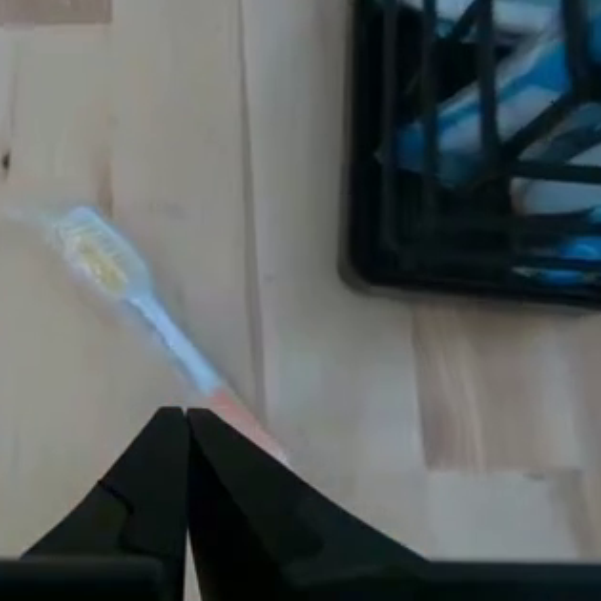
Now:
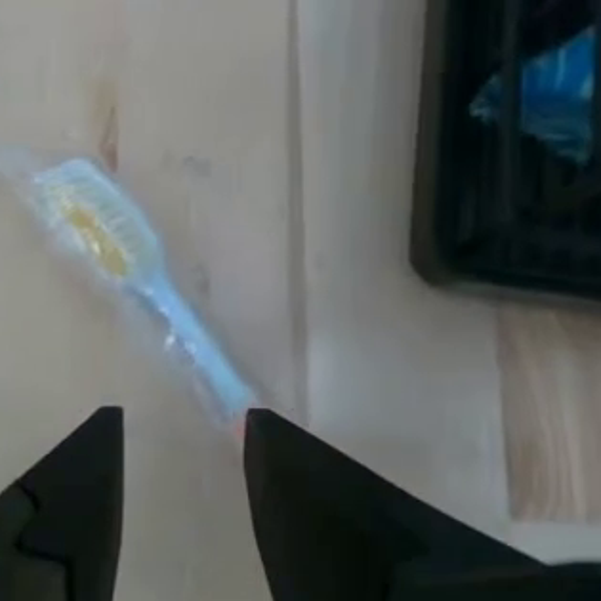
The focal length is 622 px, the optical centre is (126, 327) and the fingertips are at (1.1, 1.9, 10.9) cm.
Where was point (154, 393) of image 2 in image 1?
[147, 382]
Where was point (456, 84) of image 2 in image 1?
[365, 142]
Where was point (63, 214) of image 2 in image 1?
[74, 249]
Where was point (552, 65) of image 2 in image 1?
[411, 133]
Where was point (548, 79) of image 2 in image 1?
[409, 142]
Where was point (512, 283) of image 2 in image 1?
[415, 286]
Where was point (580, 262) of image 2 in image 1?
[464, 269]
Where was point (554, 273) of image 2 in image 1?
[448, 278]
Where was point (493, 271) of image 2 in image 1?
[402, 279]
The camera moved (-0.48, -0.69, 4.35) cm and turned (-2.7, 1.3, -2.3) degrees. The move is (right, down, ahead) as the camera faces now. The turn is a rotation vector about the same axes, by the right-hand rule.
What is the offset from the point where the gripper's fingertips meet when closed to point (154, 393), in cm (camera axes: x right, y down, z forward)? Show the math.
In image 1: (147, 382)
Lens distortion: small
Without the rotation = (147, 382) rotated by (2.7, -1.3, 2.3) degrees = (131, 353)
Parallax in y = 353 - 393 = -40 px
Pixels from centre = 353 - 327 = 26 px
Depth = (focal length · move down - pixels from centre · move ahead) / parallax = (622 · (-0.69) - 26 · 4.35) / (-40) = (-429.18 - 113.1) / (-40) = -542.28 / (-40) = 13.6 cm
Right of the camera = (x - centre x) · depth / focal length = (154 - 126) · 13.6 / 622 = 0.6 cm
Down from the camera = (y - centre y) · depth / focal length = (393 - 327) · 13.6 / 622 = 1.4 cm
From the fingertips = (right, down, depth) - fingertips = (0.6, 1.4, 13.6) - (1.1, 1.9, 10.9) = (-0.5, -0.5, 2.7) cm
Is that point where the fingertips would close? no
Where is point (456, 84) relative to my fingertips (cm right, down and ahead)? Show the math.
In image 1: (365, 142)
Lens distortion: small
Without the rotation = (365, 142) rotated by (2.7, -1.3, 2.3) degrees = (360, 121)
Parallax in x = 360 - 456 = -96 px
Pixels from centre = 360 - 126 = 234 px
Depth = (focal length · move right - pixels from centre · move ahead) / parallax = (622 · (-0.48) - 234 · 4.35) / (-96) = (-298.56 - 1017.9) / (-96) = -1316.46 / (-96) = 13.7 cm
Right of the camera = (x - centre x) · depth / focal length = (456 - 126) · 13.7 / 622 = 7.3 cm
Down from the camera = (y - centre y) · depth / focal length = (84 - 327) · 13.7 / 622 = -5.4 cm
From the fingertips = (right, down, depth) - fingertips = (7.3, -5.4, 13.7) - (1.1, 1.9, 10.9) = (6.2, -7.3, 2.8) cm
Is that point where the fingertips would close? no
